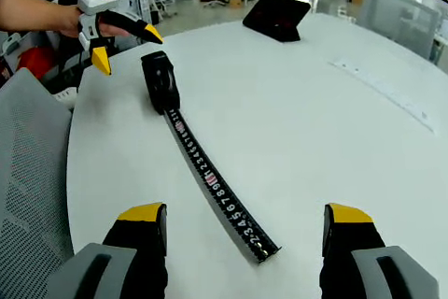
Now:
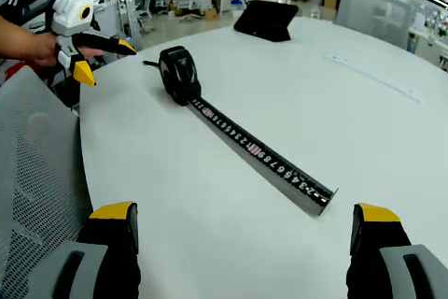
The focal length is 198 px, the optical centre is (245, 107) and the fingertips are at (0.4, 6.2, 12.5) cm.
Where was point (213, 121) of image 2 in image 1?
[182, 137]
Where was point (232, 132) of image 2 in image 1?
[196, 154]
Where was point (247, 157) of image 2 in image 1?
[202, 186]
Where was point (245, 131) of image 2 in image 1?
[206, 156]
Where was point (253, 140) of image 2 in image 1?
[212, 168]
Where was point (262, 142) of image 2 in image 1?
[219, 173]
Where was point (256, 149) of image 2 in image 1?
[212, 178]
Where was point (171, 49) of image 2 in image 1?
[154, 54]
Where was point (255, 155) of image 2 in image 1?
[209, 186]
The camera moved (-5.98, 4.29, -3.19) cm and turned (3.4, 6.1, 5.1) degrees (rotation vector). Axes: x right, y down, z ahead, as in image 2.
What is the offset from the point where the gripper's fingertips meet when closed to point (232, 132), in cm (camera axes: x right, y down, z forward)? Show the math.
Match in image 1: (196, 154)
Lens distortion: small
Corrected for the turn = (196, 154) rotated by (-3.4, -6.1, -5.1) degrees = (177, 174)
Disparity in x = 177 - 232 = -55 px
Pixels from centre = 177 - 245 = -68 px
Depth = (focal length * move right - pixels from centre * move ahead) / disparity = (198 * (-5.98) - (-68) * (-3.19)) / (-55) = (-1184.04 - 216.92) / (-55) = -1400.96 / (-55) = 25.5 cm
Right of the camera = (x - centre x) * depth / focal length = (232 - 245) * 25.5 / 198 = -1.7 cm
Down from the camera = (y - centre y) * depth / focal length = (132 - 107) * 25.5 / 198 = 3.2 cm
From the fingertips = (right, down, depth) - fingertips = (-1.7, 3.2, 25.5) - (0.4, 6.2, 12.5) = (-2.1, -3.0, 13.0) cm
Is that point where the fingertips would close? no
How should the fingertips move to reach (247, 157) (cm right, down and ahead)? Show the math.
Match in image 1: (202, 186)
Lens distortion: small
Corrected for the turn = (202, 186) rotated by (-3.4, -6.1, -5.1) degrees = (186, 207)
Disparity in x = 186 - 247 = -61 px
Pixels from centre = 186 - 245 = -59 px
Depth = (focal length * move right - pixels from centre * move ahead) / disparity = (198 * (-5.98) - (-59) * (-3.19)) / (-61) = (-1184.04 - 188.21) / (-61) = -1372.25 / (-61) = 22.5 cm
Right of the camera = (x - centre x) * depth / focal length = (247 - 245) * 22.5 / 198 = 0.2 cm
Down from the camera = (y - centre y) * depth / focal length = (157 - 107) * 22.5 / 198 = 5.7 cm
From the fingertips = (right, down, depth) - fingertips = (0.2, 5.7, 22.5) - (0.4, 6.2, 12.5) = (-0.2, -0.5, 10.0) cm
Is that point where the fingertips would close? no
